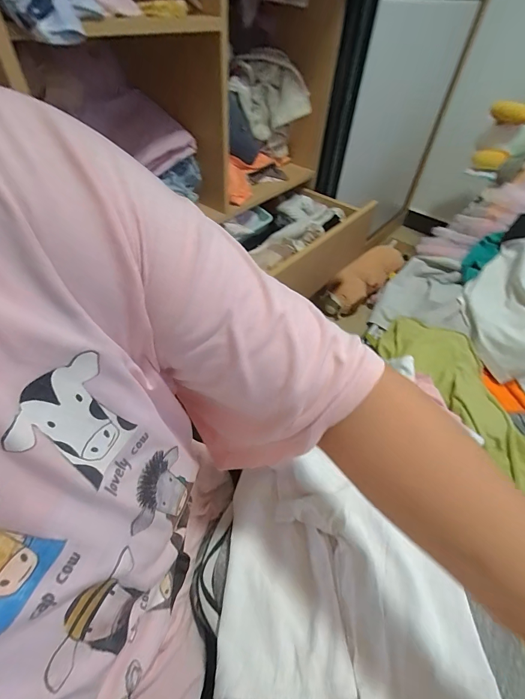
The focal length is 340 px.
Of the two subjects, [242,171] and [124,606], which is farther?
[242,171]

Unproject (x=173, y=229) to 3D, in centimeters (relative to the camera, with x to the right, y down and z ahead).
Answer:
(-5.3, -7.0, 19.9)

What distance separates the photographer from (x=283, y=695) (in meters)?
0.289

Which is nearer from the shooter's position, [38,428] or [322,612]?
[38,428]

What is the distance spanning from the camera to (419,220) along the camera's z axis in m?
2.002

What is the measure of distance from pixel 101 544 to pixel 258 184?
3.493 feet

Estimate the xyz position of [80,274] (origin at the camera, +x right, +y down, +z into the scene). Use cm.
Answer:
(-9.1, -3.7, 16.8)

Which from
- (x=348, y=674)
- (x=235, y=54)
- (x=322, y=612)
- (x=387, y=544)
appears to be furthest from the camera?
(x=235, y=54)

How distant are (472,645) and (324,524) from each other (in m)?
0.166

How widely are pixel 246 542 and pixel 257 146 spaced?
1.044 meters

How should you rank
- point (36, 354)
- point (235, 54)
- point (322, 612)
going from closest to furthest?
point (36, 354)
point (322, 612)
point (235, 54)

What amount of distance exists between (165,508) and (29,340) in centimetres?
14.8

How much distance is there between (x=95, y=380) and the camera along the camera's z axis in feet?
0.598

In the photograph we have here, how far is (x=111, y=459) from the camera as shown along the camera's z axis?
7.88 inches

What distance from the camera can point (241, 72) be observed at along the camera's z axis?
95.7cm

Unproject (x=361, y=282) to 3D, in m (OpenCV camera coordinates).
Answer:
(0.409, -0.278, 1.401)

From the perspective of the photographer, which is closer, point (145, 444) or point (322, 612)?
point (145, 444)

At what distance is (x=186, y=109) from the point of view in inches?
30.92

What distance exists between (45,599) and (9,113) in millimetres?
243

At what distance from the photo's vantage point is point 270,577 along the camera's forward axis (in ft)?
1.162

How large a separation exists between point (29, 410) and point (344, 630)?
0.344 meters

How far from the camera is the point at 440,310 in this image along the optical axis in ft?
2.122

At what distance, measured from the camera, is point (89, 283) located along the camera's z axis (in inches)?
6.75
